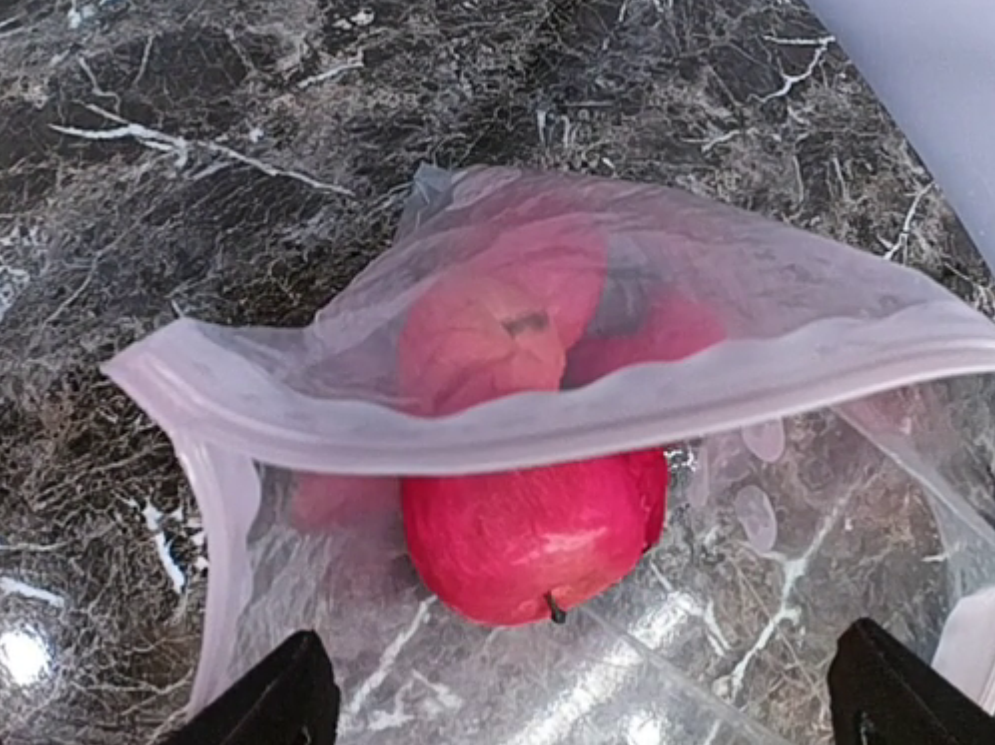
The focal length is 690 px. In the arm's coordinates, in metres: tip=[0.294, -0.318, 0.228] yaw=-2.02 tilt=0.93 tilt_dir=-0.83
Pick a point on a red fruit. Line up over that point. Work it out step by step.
Red fruit: pixel (522, 544)
Where the gripper would land: (364, 617)
Error right in the image ≈ 0.025 m
Error up in the image ≈ 0.027 m
Image right, in the arm's axes = (cos(yaw), sin(yaw)) = (cos(-2.02), sin(-2.02)) = (-0.434, -0.901)
Image up, in the arm's axes = (-sin(yaw), cos(yaw)) = (0.901, -0.434)
Move = error right × image right + error up × image up = 0.025 × (-0.434, -0.901) + 0.027 × (0.901, -0.434) = (0.013, -0.034) m
Target = tip + move = (0.294, -0.318) + (0.013, -0.034) = (0.307, -0.352) m
Length of the move = √(0.013² + (-0.034)²) = 0.036 m
Already lined up (within 0.02 m)? 0.036 ≥ 0.02, so no
